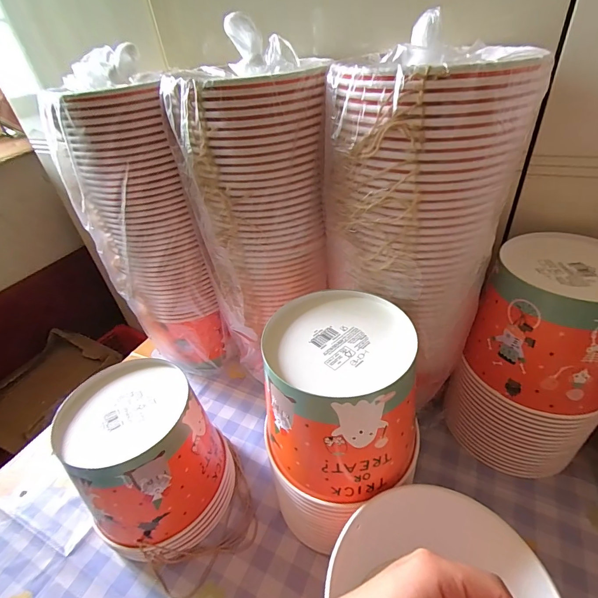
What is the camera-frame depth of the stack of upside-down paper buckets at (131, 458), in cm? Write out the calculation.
Edge pixels: (99, 372), (196, 546)
Actual span across the view: about 22.7 cm
Span in the image = sqrt((196 - 99)^2 + (546 - 372)^2) = 199 px
Focal length: about 350 px
Distance = focal length * actual span / span in the image = 350 * 22.7 / 199 = 39.9 cm
